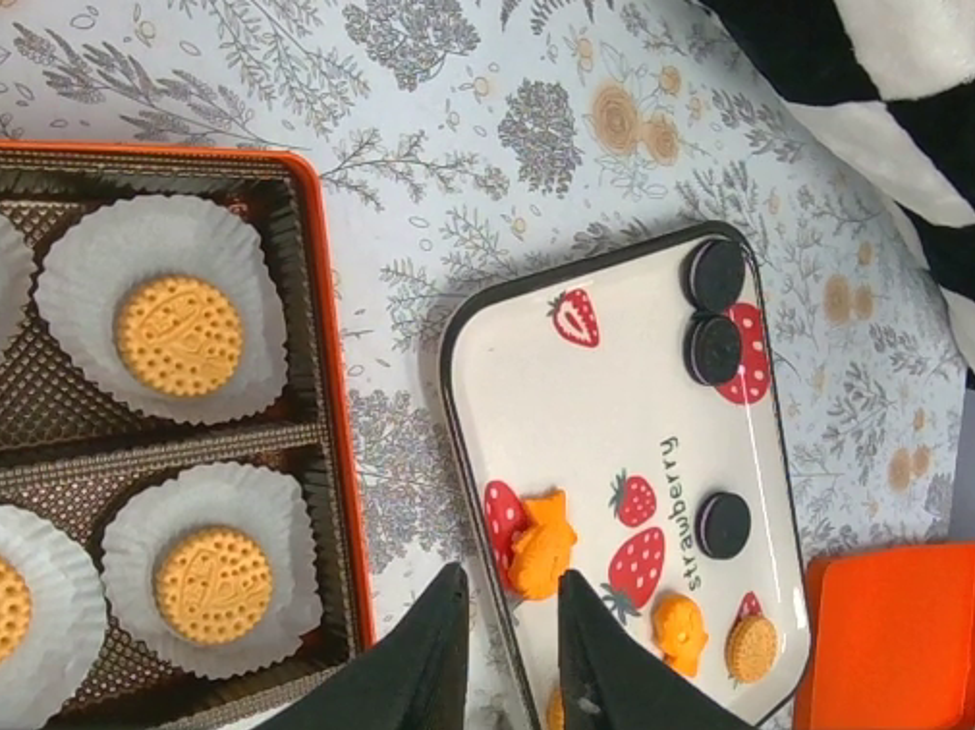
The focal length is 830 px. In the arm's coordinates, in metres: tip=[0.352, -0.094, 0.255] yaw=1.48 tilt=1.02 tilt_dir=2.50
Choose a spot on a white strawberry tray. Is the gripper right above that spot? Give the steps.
White strawberry tray: pixel (587, 420)
Where the gripper would land: (142, 490)
Error right in the picture ≈ 0.250 m
Error up in the picture ≈ 0.029 m
Picture right, in the arm's axes = (cos(yaw), sin(yaw)) = (cos(1.48), sin(1.48)) = (0.091, 0.996)
Picture up, in the arm's axes = (-sin(yaw), cos(yaw)) = (-0.996, 0.091)
Move = error right × picture right + error up × picture up = 0.250 × (0.091, 0.996) + 0.029 × (-0.996, 0.091) = (-0.006, 0.252) m
New position = tip + move = (0.352, -0.094) + (-0.006, 0.252) = (0.346, 0.158) m
Length of the move = √((-0.006)² + 0.252²) = 0.252 m
Lined up (within 0.02 m)? 0.252 ≥ 0.02, so no
